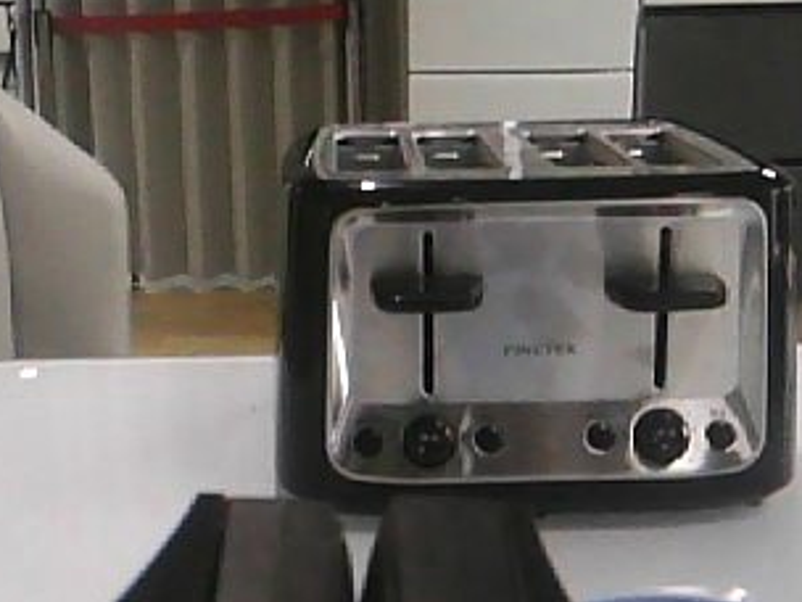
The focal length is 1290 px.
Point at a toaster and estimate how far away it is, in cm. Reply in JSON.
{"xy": [539, 315], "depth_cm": 63.4}
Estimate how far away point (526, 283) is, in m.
0.630
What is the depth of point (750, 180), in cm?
62.2
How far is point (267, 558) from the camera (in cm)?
10.6
